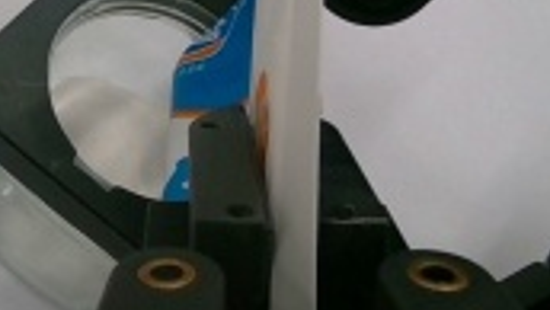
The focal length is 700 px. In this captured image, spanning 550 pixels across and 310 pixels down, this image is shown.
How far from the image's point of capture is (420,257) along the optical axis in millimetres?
79

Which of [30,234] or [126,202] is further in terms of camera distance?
[30,234]

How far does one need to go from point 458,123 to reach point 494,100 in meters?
0.030

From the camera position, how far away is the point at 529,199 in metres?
0.338

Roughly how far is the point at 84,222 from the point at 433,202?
7.54 inches

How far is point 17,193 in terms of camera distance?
0.157 m

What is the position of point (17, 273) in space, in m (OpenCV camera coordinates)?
(-0.080, 0.037, 0.207)

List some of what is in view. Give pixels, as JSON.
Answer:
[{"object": "small clear container", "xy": [110, 94]}]

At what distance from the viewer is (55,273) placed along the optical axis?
201 mm

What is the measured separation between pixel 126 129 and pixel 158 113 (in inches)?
0.48

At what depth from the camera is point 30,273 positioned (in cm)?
20.4

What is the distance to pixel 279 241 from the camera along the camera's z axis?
86mm

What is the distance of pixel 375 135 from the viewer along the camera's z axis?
306 mm

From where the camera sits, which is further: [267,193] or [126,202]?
[126,202]

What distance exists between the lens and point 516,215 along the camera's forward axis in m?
0.329

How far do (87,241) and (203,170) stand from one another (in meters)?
0.076

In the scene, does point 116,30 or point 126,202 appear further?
point 116,30

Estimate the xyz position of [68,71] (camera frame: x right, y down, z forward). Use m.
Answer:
(-0.050, -0.020, 0.162)
